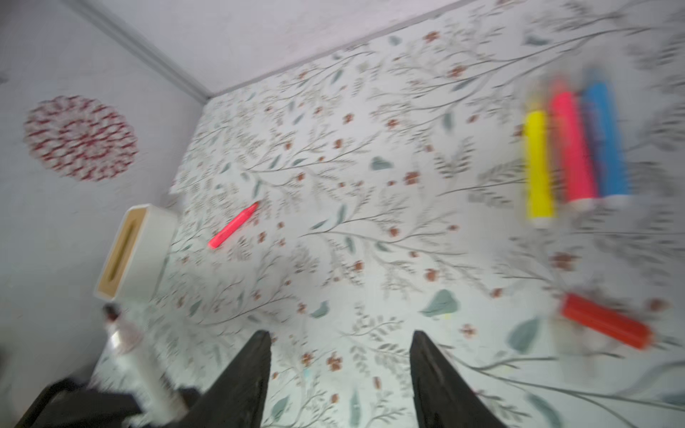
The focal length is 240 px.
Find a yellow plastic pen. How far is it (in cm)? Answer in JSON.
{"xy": [541, 201], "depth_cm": 18.8}
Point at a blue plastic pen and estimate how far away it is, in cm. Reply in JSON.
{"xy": [598, 100], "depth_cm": 19.1}
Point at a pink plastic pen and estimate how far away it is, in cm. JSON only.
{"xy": [248, 211], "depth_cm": 39.4}
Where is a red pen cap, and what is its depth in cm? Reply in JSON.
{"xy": [586, 312], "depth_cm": 15.8}
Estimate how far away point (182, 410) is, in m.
0.154
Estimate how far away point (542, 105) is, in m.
0.214
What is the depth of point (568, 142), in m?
0.191
